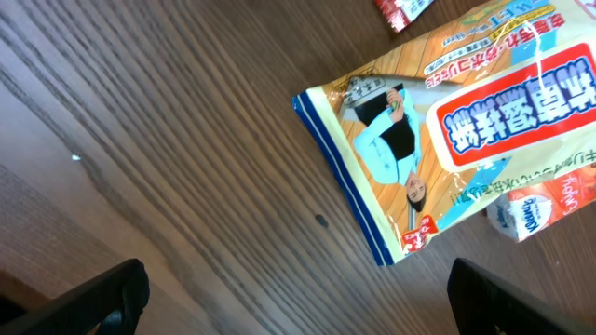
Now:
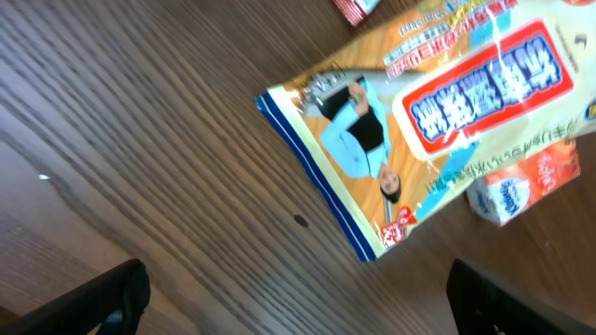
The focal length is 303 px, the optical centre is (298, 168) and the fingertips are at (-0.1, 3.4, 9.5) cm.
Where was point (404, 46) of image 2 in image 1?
[445, 56]
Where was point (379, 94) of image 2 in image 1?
[415, 103]
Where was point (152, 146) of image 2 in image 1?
[184, 136]
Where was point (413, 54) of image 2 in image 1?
[452, 65]
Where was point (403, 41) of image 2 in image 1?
[444, 52]
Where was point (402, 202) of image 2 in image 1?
[426, 211]
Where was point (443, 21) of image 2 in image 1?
[487, 35]
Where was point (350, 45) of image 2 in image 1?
[391, 51]
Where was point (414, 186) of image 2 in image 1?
[439, 197]
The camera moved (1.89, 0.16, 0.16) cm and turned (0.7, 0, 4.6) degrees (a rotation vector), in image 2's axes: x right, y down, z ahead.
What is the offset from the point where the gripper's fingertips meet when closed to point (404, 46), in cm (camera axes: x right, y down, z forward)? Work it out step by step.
Same point in image 1: (445, 56)
Lens distortion: small
Corrected for the turn = (445, 56) rotated by (-0.7, 0, -4.6) degrees = (435, 49)
Parallax in x = 435 - 404 = 31 px
Pixels from centre = 435 - 298 = 137 px
Depth = (focal length * move right - pixels from centre * move ahead) / parallax = (303 * 1.89 - 137 * 0.16) / 31 = (572.67 - 21.92) / 31 = 550.75 / 31 = 17.8 cm
Right of the camera = (x - centre x) * depth / focal length = (404 - 298) * 17.8 / 303 = 6.2 cm
Down from the camera = (y - centre y) * depth / focal length = (46 - 168) * 17.8 / 303 = -7.2 cm
Offset = (right, down, depth) - fingertips = (6.2, -7.2, 17.8) - (-0.1, 3.4, 9.5) = (6.3, -10.6, 8.3) cm
Between the fingers? no
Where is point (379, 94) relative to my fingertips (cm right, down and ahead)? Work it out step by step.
Same point in image 1: (415, 103)
Lens distortion: small
Corrected for the turn = (415, 103) rotated by (-0.7, 0, -4.6) degrees = (409, 98)
Parallax in x = 409 - 379 = 30 px
Pixels from centre = 409 - 298 = 111 px
Depth = (focal length * move right - pixels from centre * move ahead) / parallax = (303 * 1.89 - 111 * 0.16) / 30 = (572.67 - 17.76) / 30 = 554.91 / 30 = 18.5 cm
Right of the camera = (x - centre x) * depth / focal length = (379 - 298) * 18.5 / 303 = 4.9 cm
Down from the camera = (y - centre y) * depth / focal length = (94 - 168) * 18.5 / 303 = -4.5 cm
Offset = (right, down, depth) - fingertips = (4.9, -4.5, 18.5) - (-0.1, 3.4, 9.5) = (5.0, -7.9, 9.0) cm
Between the fingers? no
